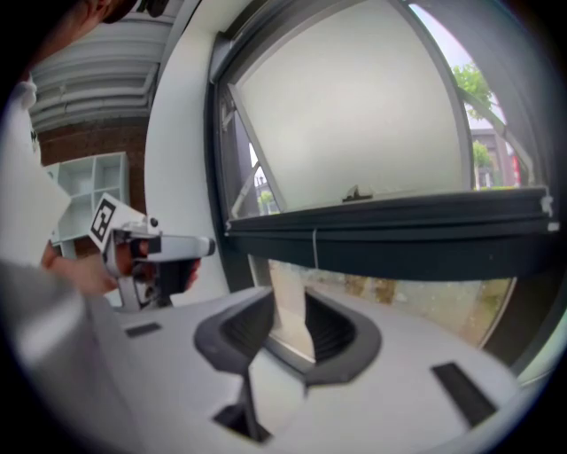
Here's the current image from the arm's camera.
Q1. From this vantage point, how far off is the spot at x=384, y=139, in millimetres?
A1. About 325 mm from the camera.

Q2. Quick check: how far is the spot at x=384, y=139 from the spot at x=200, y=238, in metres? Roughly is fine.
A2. About 0.53 m, straight-line.

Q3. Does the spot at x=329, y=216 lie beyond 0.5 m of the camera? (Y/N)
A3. N

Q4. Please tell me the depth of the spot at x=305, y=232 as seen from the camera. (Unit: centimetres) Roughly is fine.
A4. The spot at x=305, y=232 sits about 25 cm away.

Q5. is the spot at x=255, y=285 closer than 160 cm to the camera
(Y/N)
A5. Y

